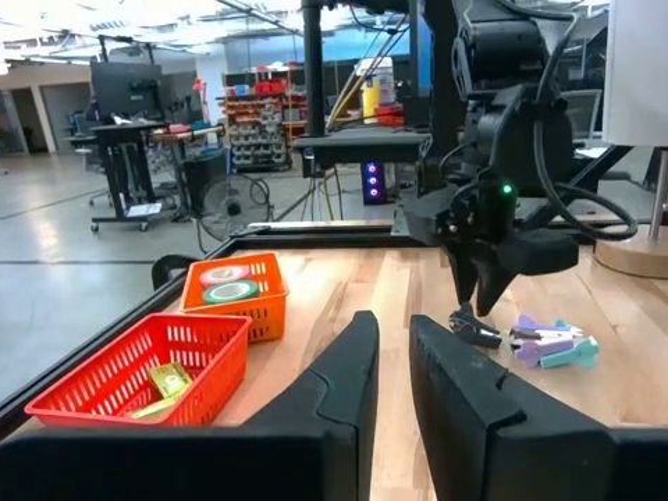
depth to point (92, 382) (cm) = 40
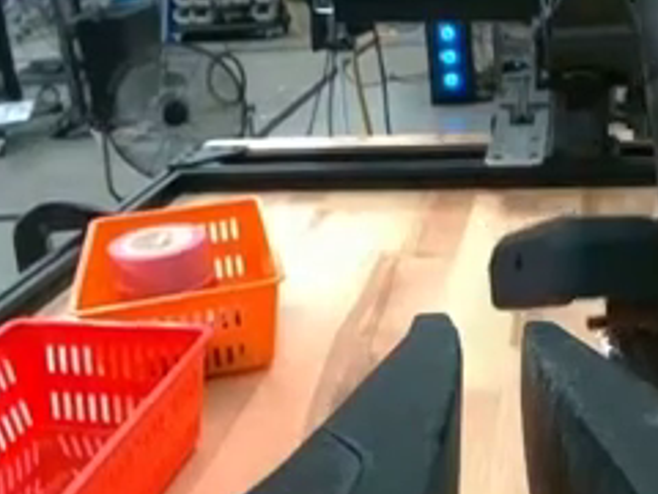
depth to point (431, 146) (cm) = 90
